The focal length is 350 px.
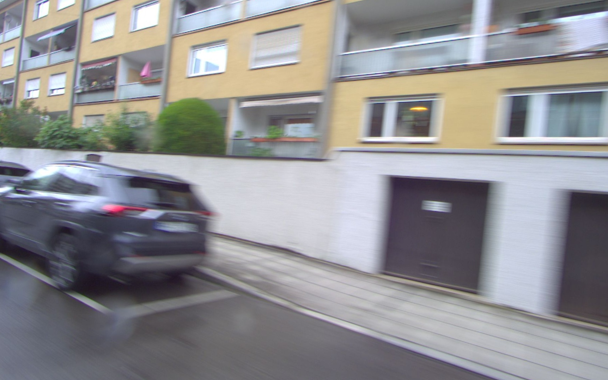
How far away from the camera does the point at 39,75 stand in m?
25.5

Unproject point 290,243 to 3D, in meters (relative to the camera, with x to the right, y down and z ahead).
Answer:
(-0.32, 1.27, 8.52)

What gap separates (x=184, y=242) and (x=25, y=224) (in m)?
2.42

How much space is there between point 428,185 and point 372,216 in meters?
1.31

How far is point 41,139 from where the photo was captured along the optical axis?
16078mm

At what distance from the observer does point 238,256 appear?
7787 millimetres

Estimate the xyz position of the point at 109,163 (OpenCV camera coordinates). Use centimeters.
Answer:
(-728, -93, 1335)

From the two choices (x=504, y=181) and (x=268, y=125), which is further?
(x=268, y=125)

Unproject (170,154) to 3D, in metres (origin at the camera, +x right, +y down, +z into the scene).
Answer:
(-4.45, -1.12, 11.84)

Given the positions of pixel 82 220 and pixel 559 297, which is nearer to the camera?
pixel 82 220

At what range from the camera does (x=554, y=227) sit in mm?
5651

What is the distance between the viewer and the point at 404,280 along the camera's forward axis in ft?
23.4

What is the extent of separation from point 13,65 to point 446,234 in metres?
34.7

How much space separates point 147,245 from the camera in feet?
14.6

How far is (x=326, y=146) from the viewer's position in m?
11.9

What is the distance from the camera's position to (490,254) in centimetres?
628

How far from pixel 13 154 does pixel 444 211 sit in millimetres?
21202

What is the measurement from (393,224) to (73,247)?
5.67m

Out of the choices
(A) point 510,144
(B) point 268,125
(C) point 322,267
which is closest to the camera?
(C) point 322,267

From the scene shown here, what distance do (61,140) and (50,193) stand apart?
39.8ft

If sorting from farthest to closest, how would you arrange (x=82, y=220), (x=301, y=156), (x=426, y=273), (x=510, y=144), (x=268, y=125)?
(x=268, y=125), (x=301, y=156), (x=510, y=144), (x=426, y=273), (x=82, y=220)

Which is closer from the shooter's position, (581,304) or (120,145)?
(581,304)

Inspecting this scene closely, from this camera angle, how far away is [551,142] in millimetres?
8527
